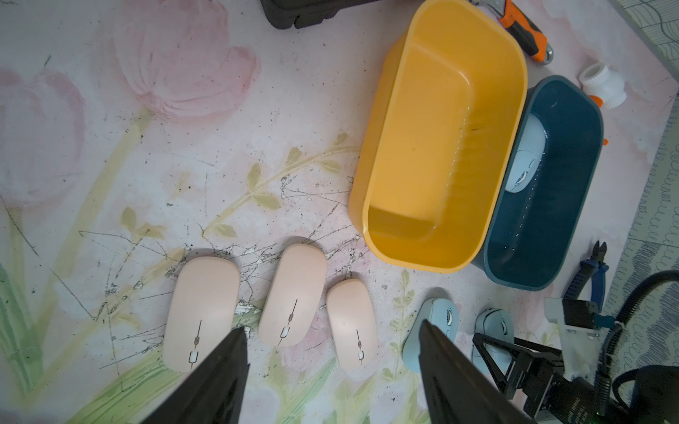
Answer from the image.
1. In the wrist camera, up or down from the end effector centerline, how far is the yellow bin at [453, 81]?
Up 3.3 inches
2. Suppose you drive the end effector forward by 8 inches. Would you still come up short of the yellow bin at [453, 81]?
Yes
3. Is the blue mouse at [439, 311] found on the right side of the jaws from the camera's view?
Yes
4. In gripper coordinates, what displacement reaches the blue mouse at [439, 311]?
Right 5.7 inches / down 7.1 inches / forward 6.6 inches
